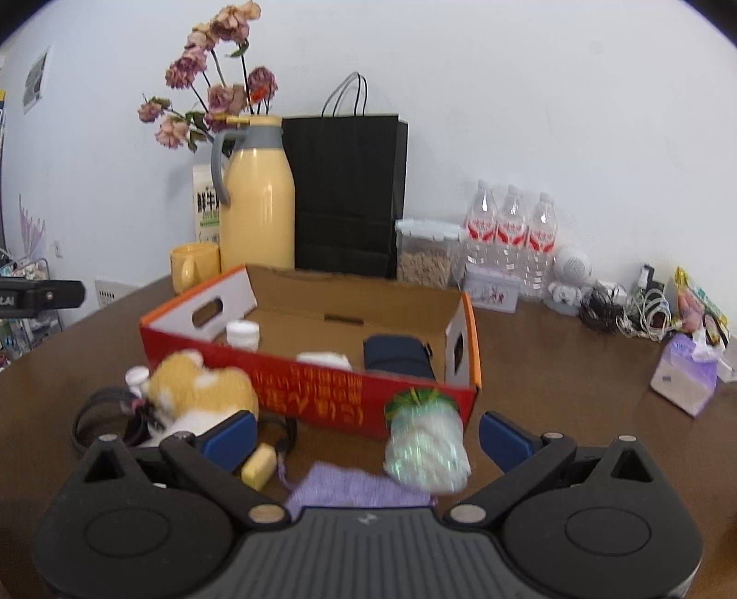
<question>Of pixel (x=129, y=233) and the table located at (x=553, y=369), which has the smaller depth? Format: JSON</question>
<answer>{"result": "table located at (x=553, y=369)"}</answer>
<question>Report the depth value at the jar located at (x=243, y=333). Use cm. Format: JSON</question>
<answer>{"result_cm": 38.3}</answer>
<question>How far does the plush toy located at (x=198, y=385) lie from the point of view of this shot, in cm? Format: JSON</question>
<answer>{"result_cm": 24.2}</answer>
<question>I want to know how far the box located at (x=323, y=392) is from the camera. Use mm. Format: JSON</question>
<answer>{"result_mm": 271}</answer>
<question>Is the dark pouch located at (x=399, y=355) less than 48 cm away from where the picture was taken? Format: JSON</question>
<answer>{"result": true}</answer>
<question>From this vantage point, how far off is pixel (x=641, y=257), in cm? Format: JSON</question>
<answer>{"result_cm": 57.5}</answer>
